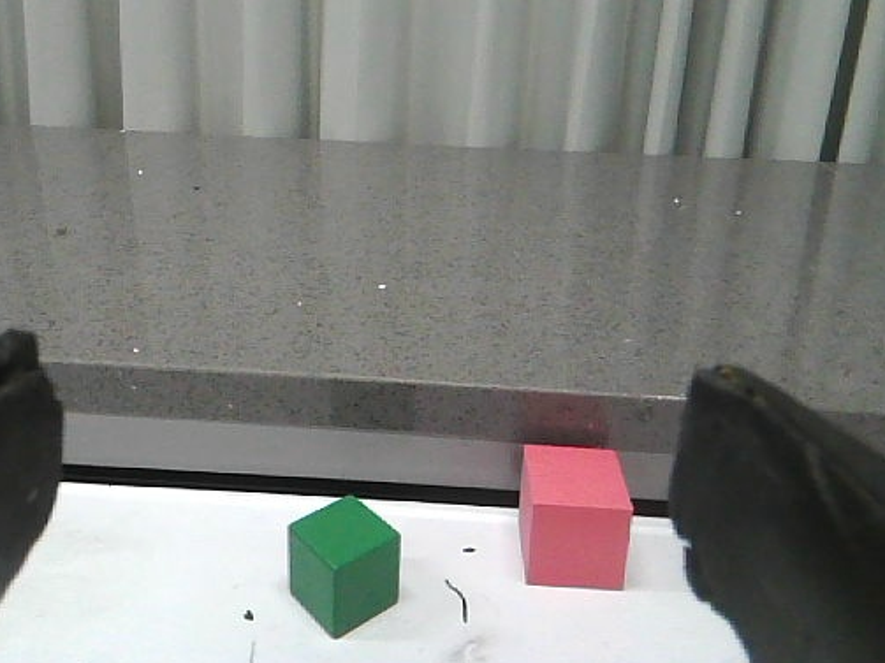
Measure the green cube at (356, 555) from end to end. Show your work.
Actual span ≈ 7.4 cm
Edges: (292, 594), (397, 532)
Span in the image = √((397 − 292)² + (594 − 532)²) = 122 px
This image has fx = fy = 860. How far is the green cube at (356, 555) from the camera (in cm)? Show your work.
Depth = focal length × actual span ÷ span in the image = 860 × 7.4 ÷ 122 = 52.2 cm
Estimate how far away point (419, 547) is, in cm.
56.4
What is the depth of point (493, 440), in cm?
59.0
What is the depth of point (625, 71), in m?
1.17
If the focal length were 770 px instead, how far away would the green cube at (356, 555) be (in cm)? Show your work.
Depth = focal length × actual span ÷ span in the image = 770 × 7.4 ÷ 122 = 46.7 cm
